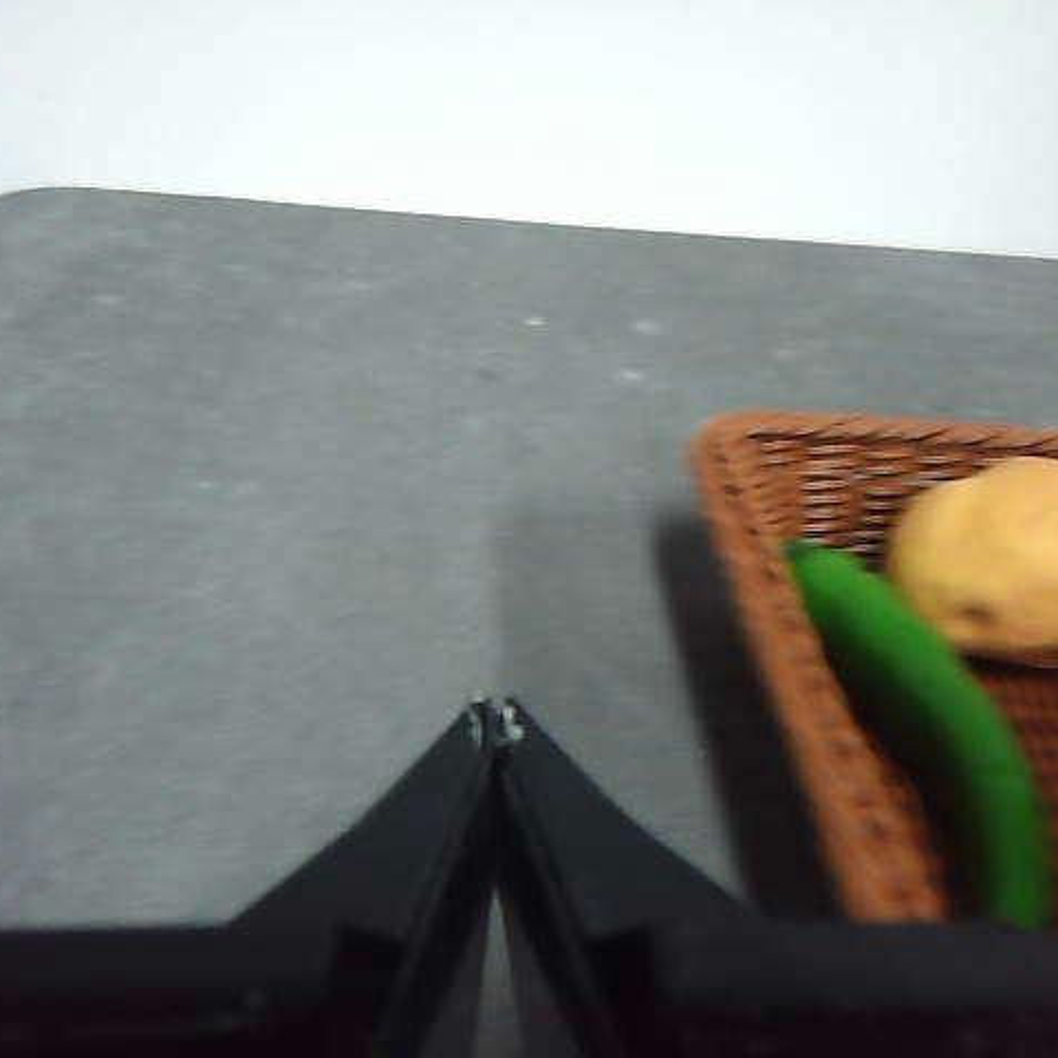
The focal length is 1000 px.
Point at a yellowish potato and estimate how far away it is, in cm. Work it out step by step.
Location: (1034, 560)
Edge pixels: (1035, 457), (1035, 664)
Size in the image = 664 - 457 = 207 px
True size: about 6.4 cm
Distance from the camera = focal length * true size / size in the image = 1000 * 6.4 / 207 = 30.9 cm
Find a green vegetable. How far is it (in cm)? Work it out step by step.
Location: (915, 693)
Edge pixels: (888, 751), (987, 693)
Size in the image = sqrt((987 - 888)^2 + (751 - 693)^2) = 115 px
True size: about 3.1 cm
Distance from the camera = focal length * true size / size in the image = 1000 * 3.1 / 115 = 27.0 cm
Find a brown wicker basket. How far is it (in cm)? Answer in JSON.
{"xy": [783, 474], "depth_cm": 35.2}
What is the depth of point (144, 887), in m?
0.244
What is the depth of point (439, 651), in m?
0.325
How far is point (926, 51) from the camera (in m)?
0.668
